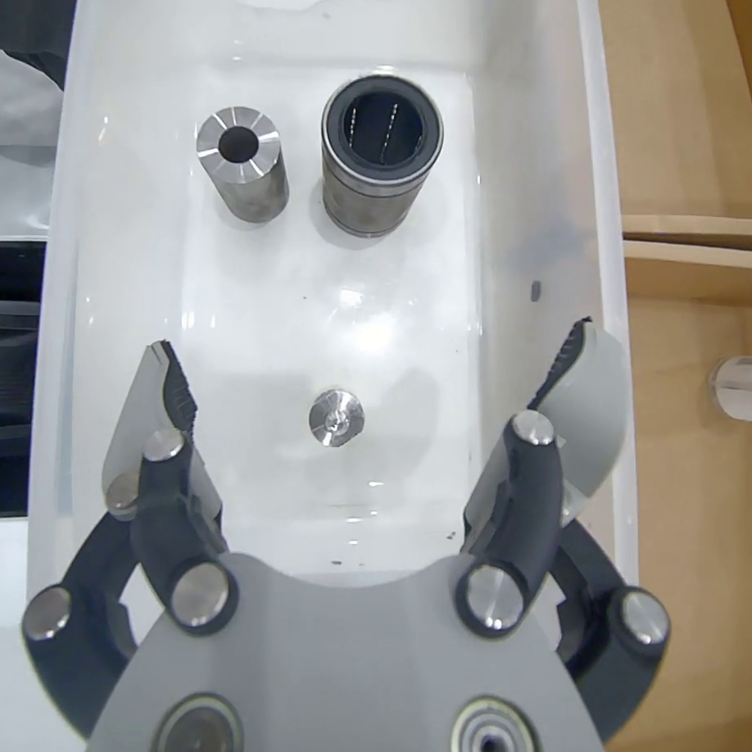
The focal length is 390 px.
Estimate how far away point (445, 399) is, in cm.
22.6
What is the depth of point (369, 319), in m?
0.226
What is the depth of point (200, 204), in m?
0.223
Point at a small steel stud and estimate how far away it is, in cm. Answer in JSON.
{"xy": [337, 418], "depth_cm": 16.9}
